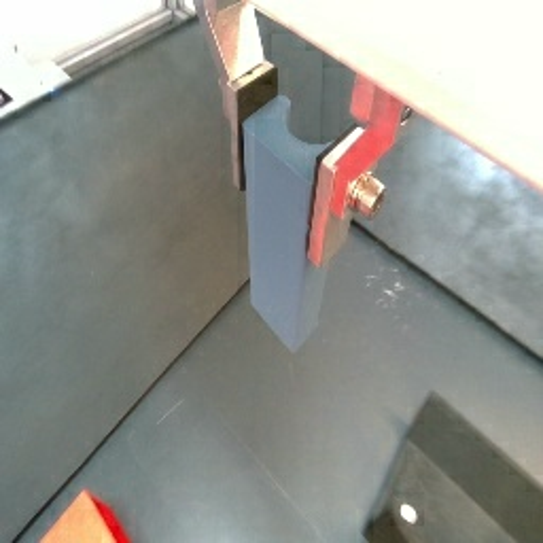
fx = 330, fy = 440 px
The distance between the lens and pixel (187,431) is 12.4 in.
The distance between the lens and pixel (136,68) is 12.6 in.
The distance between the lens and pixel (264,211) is 5.9 in.
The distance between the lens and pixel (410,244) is 15.9 in.
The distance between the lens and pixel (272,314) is 7.7 in.
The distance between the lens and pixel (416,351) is 14.0 in.
